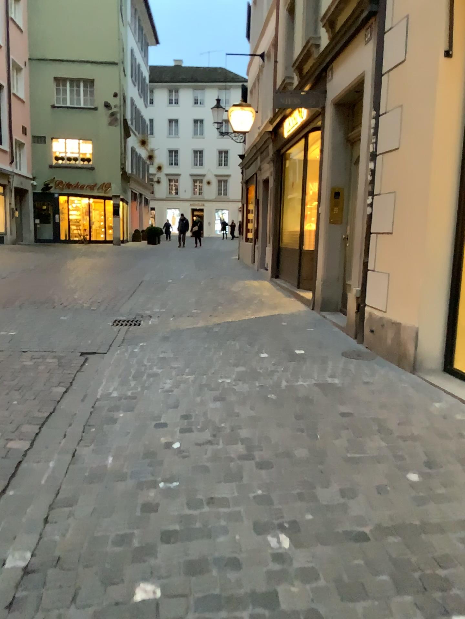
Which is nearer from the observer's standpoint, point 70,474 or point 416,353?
point 70,474

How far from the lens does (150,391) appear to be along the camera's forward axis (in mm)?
3838

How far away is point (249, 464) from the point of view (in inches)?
106

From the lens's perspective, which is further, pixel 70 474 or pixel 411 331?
pixel 411 331

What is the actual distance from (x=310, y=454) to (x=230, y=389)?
1211mm

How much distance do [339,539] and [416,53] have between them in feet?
12.9

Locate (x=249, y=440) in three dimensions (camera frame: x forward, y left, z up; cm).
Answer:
(300, -11, -81)

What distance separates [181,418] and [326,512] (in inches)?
52.3

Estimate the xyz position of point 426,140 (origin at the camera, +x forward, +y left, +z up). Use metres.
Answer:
(4.03, -1.53, 1.28)

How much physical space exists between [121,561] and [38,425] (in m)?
1.49

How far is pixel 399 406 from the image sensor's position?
3537mm

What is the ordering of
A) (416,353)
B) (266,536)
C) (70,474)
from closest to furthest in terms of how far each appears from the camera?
(266,536) → (70,474) → (416,353)

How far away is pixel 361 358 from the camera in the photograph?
191 inches

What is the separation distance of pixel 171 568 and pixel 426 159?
349 cm

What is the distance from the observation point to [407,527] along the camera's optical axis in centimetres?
214

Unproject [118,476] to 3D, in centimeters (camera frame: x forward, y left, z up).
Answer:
(256, 56, -87)

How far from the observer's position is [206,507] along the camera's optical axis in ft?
7.49

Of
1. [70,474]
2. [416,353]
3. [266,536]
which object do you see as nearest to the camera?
[266,536]

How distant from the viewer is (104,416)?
3.34m

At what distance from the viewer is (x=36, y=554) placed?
196cm

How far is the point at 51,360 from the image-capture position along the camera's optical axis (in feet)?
14.9

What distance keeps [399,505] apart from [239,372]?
2191mm

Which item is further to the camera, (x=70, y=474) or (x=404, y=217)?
(x=404, y=217)
